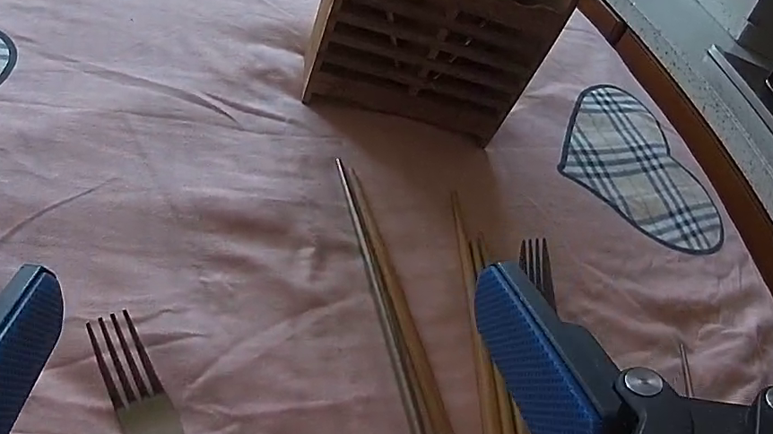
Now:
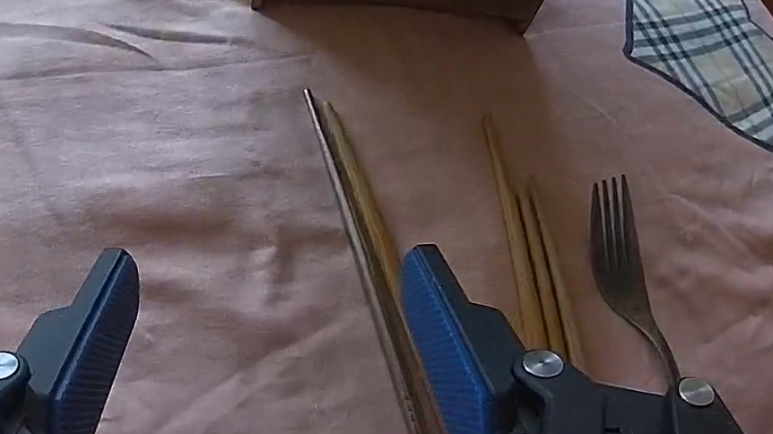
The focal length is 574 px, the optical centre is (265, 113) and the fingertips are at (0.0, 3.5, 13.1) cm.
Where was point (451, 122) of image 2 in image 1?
[430, 194]
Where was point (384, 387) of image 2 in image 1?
[379, 341]
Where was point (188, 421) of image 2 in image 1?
[254, 344]
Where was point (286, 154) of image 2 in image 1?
[322, 196]
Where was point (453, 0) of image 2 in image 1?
[439, 118]
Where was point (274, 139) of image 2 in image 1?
[315, 185]
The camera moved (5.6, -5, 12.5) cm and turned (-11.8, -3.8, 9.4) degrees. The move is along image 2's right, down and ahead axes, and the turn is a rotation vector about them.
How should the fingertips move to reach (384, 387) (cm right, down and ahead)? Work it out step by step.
Same point in image 1: (379, 341)
Lens distortion: large, but it has little effect on this depth
Without the rotation = (379, 341) rotated by (11.8, 3.8, -9.4) degrees = (437, 192)
Shift in y = 192 - 387 = -195 px
Pixels from centre = 192 - 113 = 79 px
Depth = (focal length × move down - pixels from centre × move ahead) / shift = (574 × (-5) - 79 × 12.5) / (-195) = (-2870 - 987.5) / (-195) = -3857.5 / (-195) = 19.8 cm
Right of the camera ≈ 4.5 cm
Down from the camera ≈ 10.5 cm
From the fingertips = (right, down, depth) - fingertips = (4.5, 10.5, 19.8) - (0.0, 3.5, 13.1) = (4.5, 7.0, 6.7) cm
Between the fingers? no
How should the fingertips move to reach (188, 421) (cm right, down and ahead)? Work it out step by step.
Same point in image 1: (254, 344)
Lens distortion: too large to triangulate
Depth ≈ 18.0 cm
Right of the camera ≈ -2.7 cm
Down from the camera ≈ 10.8 cm
From the fingertips = (right, down, depth) - fingertips = (-2.7, 10.8, 18.0) - (0.0, 3.5, 13.1) = (-2.7, 7.3, 4.9) cm
Between the fingers? no
